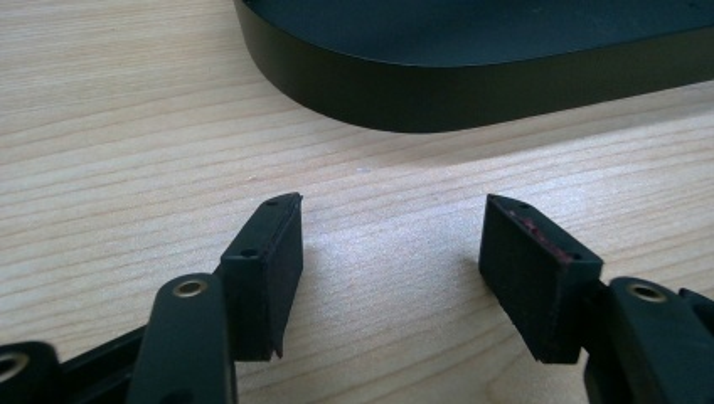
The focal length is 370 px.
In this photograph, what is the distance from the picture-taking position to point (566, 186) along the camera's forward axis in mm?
122

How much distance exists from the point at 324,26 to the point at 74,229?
0.124 meters

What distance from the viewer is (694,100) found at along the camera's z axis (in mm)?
142

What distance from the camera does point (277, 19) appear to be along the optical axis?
164 mm

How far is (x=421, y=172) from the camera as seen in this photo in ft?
0.409

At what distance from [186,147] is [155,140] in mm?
12

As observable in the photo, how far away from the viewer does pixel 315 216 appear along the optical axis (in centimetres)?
11.6

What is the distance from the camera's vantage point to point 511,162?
127 millimetres

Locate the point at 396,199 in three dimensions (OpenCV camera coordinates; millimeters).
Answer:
(13, -1, 119)

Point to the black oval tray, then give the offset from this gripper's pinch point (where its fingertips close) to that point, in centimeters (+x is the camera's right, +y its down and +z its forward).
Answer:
(472, 93), offset (2.7, -4.2, 0.4)

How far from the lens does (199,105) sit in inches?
5.51

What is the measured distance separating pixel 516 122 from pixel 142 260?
0.443ft

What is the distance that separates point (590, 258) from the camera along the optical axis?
64mm

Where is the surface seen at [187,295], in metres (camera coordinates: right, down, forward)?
(-0.029, 0.016, 0.063)

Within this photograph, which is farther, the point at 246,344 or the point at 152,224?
the point at 152,224

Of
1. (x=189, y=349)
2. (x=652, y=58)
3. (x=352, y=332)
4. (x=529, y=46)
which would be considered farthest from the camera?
(x=529, y=46)

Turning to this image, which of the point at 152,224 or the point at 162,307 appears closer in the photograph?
the point at 162,307

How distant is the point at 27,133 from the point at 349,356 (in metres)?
0.140
